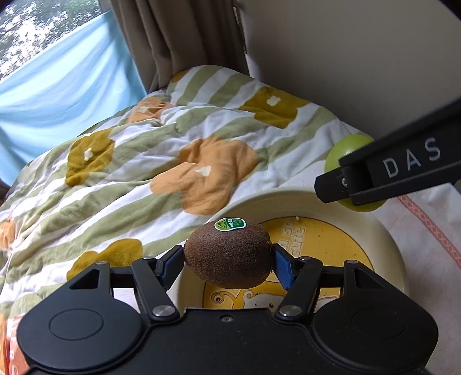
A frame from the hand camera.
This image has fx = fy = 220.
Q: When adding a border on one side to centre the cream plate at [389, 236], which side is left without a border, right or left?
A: left
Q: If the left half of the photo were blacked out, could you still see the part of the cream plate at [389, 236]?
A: yes
